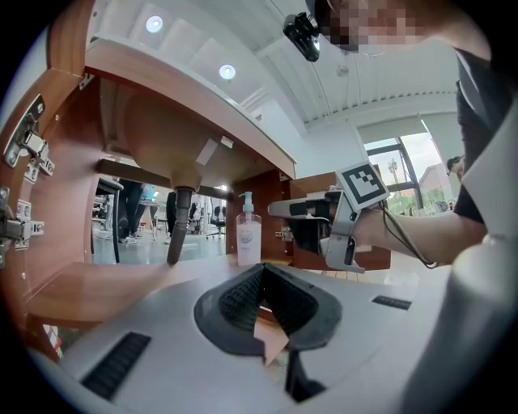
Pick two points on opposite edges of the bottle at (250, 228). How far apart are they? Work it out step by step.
Physical span ≈ 6.0 cm
Edge pixels: (236, 228), (261, 228)
Span in pixels = 261 - 236 = 25 px
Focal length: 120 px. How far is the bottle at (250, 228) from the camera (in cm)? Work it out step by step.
Distance from the camera = focal length × physical span / span in pixels = 120 × 6.0 / 25 = 28.8 cm
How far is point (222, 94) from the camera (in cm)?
17.9
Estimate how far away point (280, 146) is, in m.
0.341
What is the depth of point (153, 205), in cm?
200.1
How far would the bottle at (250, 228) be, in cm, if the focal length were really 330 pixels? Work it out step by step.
Distance from the camera = focal length × physical span / span in pixels = 330 × 6.0 / 25 = 79.2 cm
